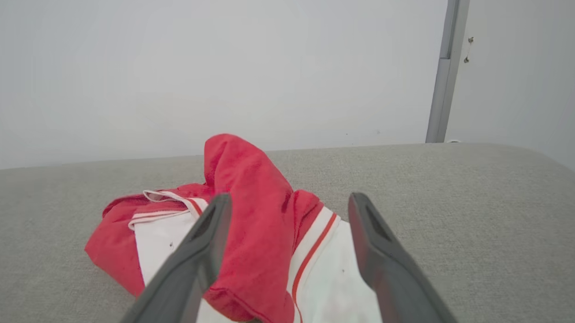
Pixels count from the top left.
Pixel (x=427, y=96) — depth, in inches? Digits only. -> 21.7
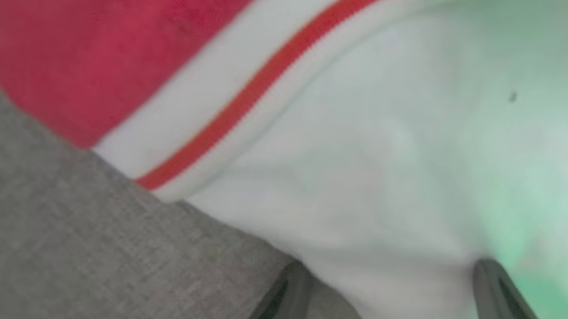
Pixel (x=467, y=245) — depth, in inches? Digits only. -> 3.3
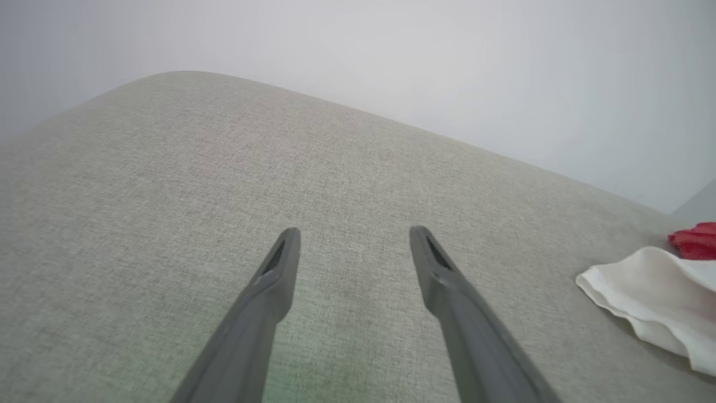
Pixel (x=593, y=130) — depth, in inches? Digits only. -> 19.4
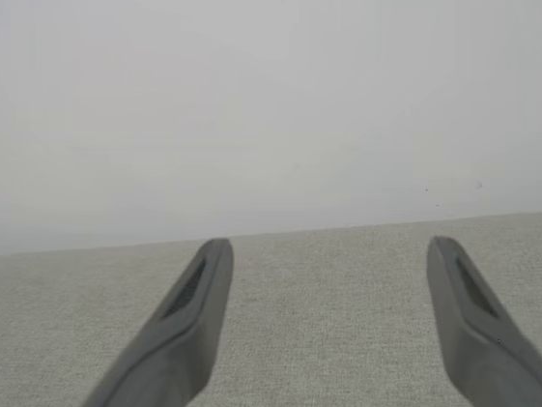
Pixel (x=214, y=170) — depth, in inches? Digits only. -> 23.5
